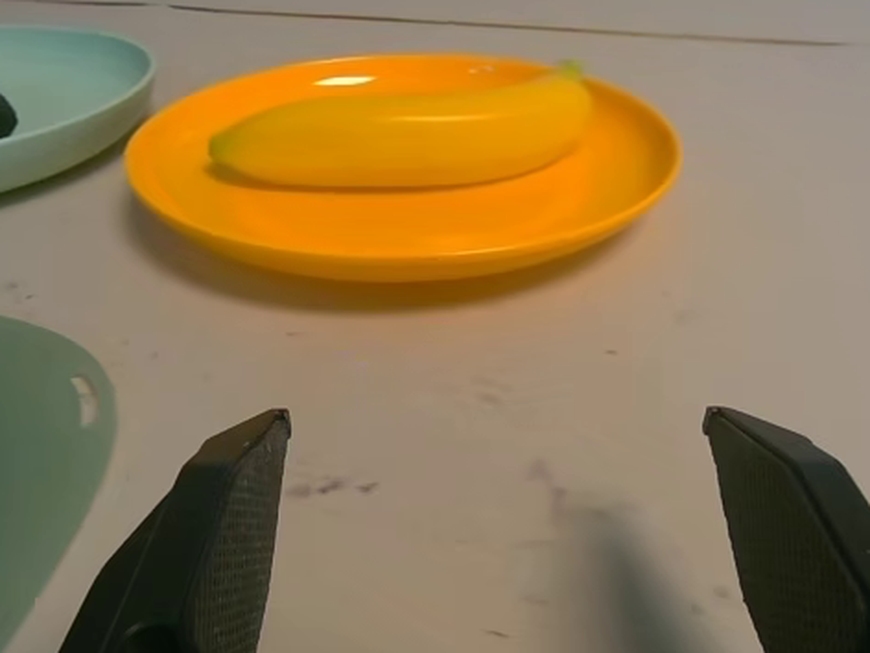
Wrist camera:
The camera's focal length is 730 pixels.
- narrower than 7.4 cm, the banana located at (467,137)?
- Yep.
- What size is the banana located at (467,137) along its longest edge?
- Roughly 13.8 cm.
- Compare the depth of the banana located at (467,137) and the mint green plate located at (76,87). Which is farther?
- The mint green plate.
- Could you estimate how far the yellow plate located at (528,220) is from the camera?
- Roughly 24.7 cm.
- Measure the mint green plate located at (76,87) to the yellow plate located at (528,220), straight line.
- Roughly 24.4 cm.
